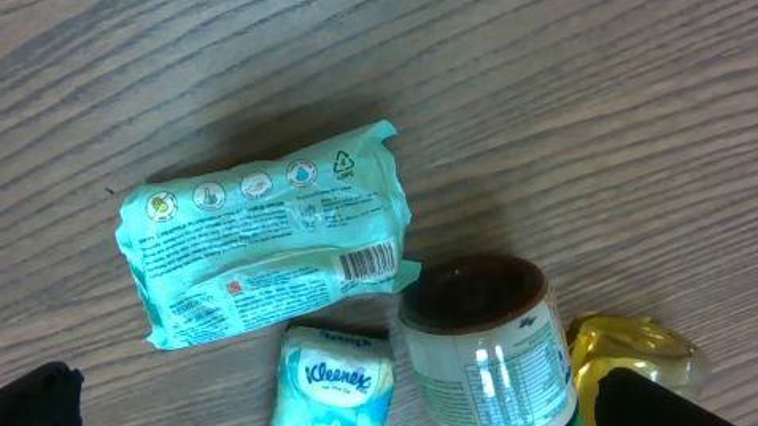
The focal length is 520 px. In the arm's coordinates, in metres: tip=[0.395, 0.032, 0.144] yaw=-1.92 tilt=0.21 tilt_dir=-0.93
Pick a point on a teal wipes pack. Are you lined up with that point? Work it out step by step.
Teal wipes pack: pixel (336, 375)
Spot straight below the gripper: (318, 211)
Gap right in the image: about 0.007 m
Gap up in the image: about -0.075 m
Image right, in the arm's axes = (cos(yaw), sin(yaw)) = (cos(-1.92), sin(-1.92)) = (-0.342, -0.940)
Image up, in the arm's axes = (-sin(yaw), cos(yaw)) = (0.940, -0.342)
Move = gap right * image right + gap up * image up = 0.007 * (-0.342, -0.940) + (-0.075) * (0.940, -0.342) = (-0.073, 0.019) m
Target = tip + move = (0.395, 0.032) + (-0.073, 0.019) = (0.322, 0.051) m
Length of the move = sqrt((-0.073)^2 + 0.019^2) = 0.075 m
Lined up (within 0.02 m)? 0.075 >= 0.02, so no
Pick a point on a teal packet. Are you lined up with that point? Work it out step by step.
Teal packet: pixel (262, 239)
Spot straight below the gripper: (318, 211)
Gap right in the image: about -0.022 m
Gap up in the image: about -0.011 m
Image right, in the arm's axes = (cos(yaw), sin(yaw)) = (cos(-1.92), sin(-1.92)) = (-0.342, -0.940)
Image up, in the arm's axes = (-sin(yaw), cos(yaw)) = (0.940, -0.342)
Move = gap right * image right + gap up * image up = -0.022 * (-0.342, -0.940) + (-0.011) * (0.940, -0.342) = (-0.003, 0.024) m
Target = tip + move = (0.395, 0.032) + (-0.003, 0.024) = (0.392, 0.056) m
Length of the move = sqrt((-0.003)^2 + 0.024^2) = 0.024 m
Lined up (within 0.02 m)? 0.024 >= 0.02, so no
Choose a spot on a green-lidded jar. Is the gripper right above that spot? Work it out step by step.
Green-lidded jar: pixel (477, 315)
Spot straight below the gripper: (318, 211)
Gap right in the image: about 0.060 m
Gap up in the image: about -0.034 m
Image right, in the arm's axes = (cos(yaw), sin(yaw)) = (cos(-1.92), sin(-1.92)) = (-0.342, -0.940)
Image up, in the arm's axes = (-sin(yaw), cos(yaw)) = (0.940, -0.342)
Move = gap right * image right + gap up * image up = 0.060 * (-0.342, -0.940) + (-0.034) * (0.940, -0.342) = (-0.052, -0.045) m
Target = tip + move = (0.395, 0.032) + (-0.052, -0.045) = (0.343, -0.013) m
Length of the move = sqrt((-0.052)^2 + (-0.045)^2) = 0.069 m
Lined up (within 0.02 m)? 0.069 >= 0.02, so no
